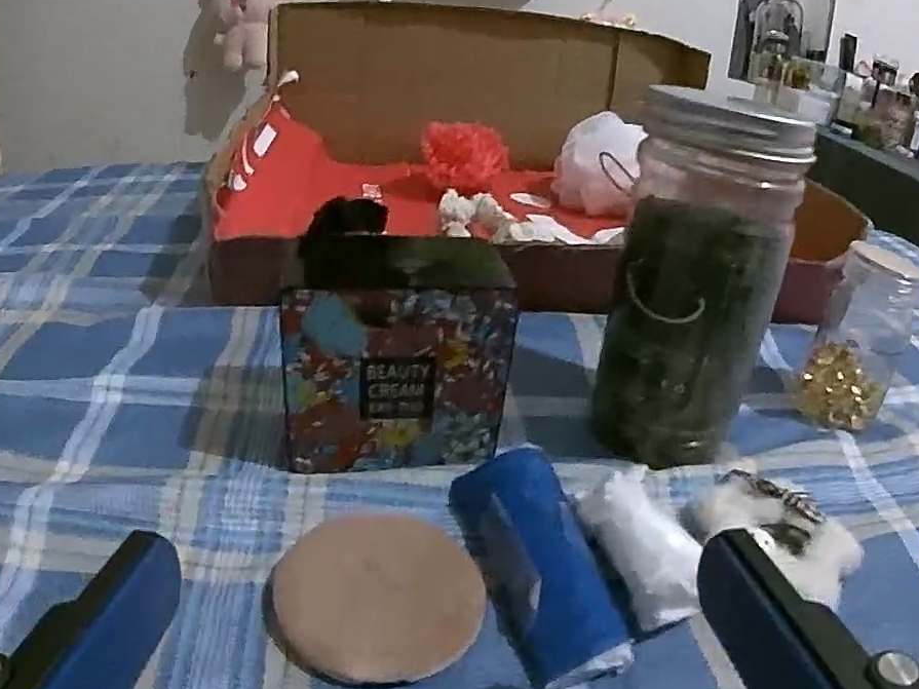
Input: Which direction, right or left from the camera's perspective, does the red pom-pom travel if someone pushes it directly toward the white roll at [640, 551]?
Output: Right.
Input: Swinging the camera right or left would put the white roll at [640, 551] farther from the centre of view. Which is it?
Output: Left.
